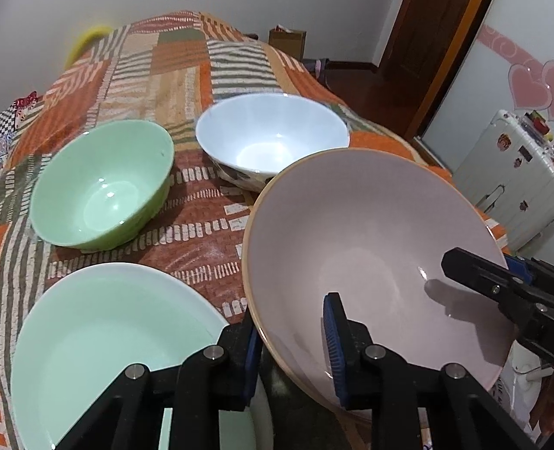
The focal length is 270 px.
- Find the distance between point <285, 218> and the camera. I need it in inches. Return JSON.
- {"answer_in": 5.3}
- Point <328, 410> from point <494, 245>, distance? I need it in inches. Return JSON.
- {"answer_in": 5.7}
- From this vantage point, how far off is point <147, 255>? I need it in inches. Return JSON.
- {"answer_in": 7.2}
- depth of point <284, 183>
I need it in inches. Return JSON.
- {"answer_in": 5.2}
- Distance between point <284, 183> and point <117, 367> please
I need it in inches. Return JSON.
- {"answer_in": 6.1}
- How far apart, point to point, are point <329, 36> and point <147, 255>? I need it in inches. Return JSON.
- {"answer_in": 82.0}
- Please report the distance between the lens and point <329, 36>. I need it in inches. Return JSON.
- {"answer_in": 63.2}
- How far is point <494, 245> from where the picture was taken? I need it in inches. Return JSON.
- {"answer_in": 5.0}
